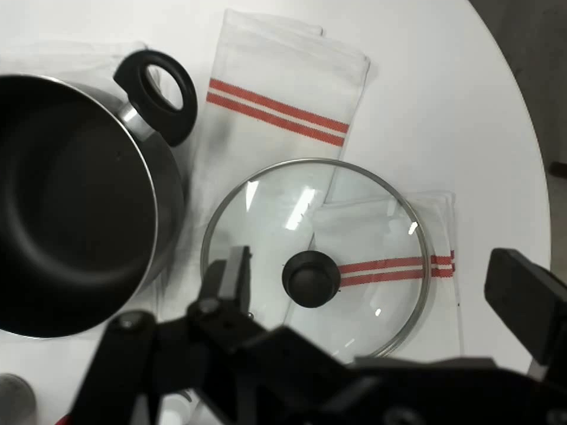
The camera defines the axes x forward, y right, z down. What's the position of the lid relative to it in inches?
(18.5, 1.8, 0.5)
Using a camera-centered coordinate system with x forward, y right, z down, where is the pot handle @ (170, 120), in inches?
(14.5, -3.9, -3.2)
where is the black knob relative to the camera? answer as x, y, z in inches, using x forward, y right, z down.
(16.9, 1.0, 2.3)
